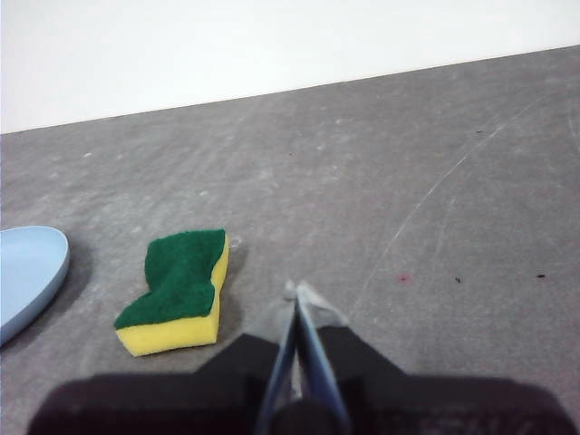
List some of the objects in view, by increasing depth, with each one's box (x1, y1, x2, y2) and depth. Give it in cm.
- green and yellow sponge: [114, 229, 228, 356], 30.8 cm
- light blue plate: [0, 226, 69, 345], 41.6 cm

